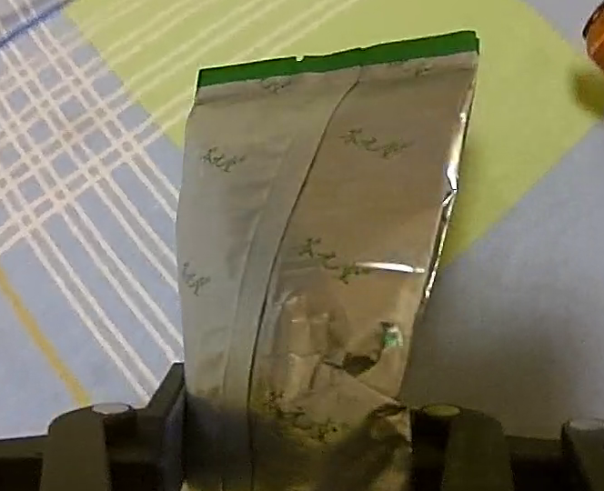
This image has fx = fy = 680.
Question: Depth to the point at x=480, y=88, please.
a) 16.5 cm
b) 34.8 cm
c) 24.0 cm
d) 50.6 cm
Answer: c

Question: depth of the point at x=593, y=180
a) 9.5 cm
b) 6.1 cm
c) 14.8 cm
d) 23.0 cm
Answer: d

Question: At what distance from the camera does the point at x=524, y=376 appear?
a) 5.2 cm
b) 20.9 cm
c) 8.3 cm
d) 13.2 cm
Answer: b

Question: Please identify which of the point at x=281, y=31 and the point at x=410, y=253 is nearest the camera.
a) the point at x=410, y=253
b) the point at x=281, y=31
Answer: a

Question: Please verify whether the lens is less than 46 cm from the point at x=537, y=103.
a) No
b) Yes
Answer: b

